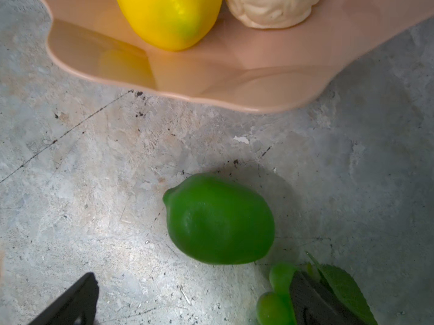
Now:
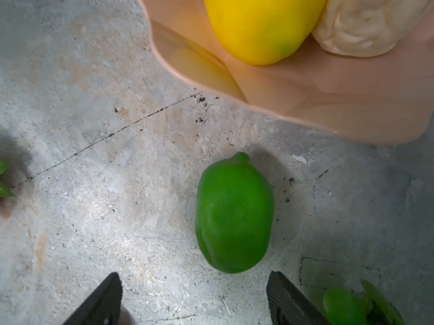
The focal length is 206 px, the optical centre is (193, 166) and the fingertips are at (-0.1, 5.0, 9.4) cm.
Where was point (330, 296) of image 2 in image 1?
[275, 273]
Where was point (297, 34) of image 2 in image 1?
[190, 13]
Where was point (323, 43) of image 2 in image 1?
[240, 19]
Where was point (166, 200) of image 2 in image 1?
[115, 199]
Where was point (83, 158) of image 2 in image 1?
[30, 169]
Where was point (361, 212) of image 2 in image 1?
[307, 184]
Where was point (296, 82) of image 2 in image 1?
[217, 62]
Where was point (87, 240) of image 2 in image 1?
[43, 249]
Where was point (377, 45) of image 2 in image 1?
[288, 14]
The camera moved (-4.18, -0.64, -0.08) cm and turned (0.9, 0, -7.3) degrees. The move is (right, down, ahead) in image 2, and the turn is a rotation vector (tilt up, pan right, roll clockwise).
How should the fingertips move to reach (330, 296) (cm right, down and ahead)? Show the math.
In image 1: (275, 273)
Lens distortion: small
With the camera's turn undone = (275, 273) rotated by (-0.9, 0, 7.3) degrees = (261, 287)
Parallax in x = 261 − 330 = -69 px
Pixels from centre = 261 − 193 = 68 px
Depth = (focal length × move right − pixels from centre × move ahead) ÷ parallax = (206 × (-4.18) − 68 × (-0.08)) ÷ (-69) = (-861.08 − (-5.44)) ÷ (-69) = -855.64 ÷ (-69) = 12.4 cm
Right of the camera ≈ 8.2 cm
Down from the camera ≈ 7.4 cm
Offset = (right, down, depth) − fingertips = (8.2, 7.4, 12.4) − (-0.1, 5.0, 9.4) = (8.3, 2.4, 3.0) cm
Is that point where the fingertips would close? no
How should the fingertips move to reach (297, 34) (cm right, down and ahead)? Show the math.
In image 1: (190, 13)
Lens distortion: small
With the camera's turn undone = (190, 13) rotated by (-0.9, 0, 7.3) degrees = (209, 19)
Parallax in x = 209 − 297 = -88 px
Pixels from centre = 209 − 193 = 16 px
Depth = (focal length × move right − pixels from centre × move ahead) ÷ parallax = (206 × (-4.18) − 16 × (-0.08)) ÷ (-88) = (-861.08 − (-1.28)) ÷ (-88) = -859.8 ÷ (-88) = 9.8 cm
Right of the camera ≈ 4.9 cm
Down from the camera ≈ -5.9 cm
Offset = (right, down, depth) − fingertips = (4.9, -5.9, 9.8) − (-0.1, 5.0, 9.4) = (5.0, -10.9, 0.4) cm
Is that point where the fingertips would close? no
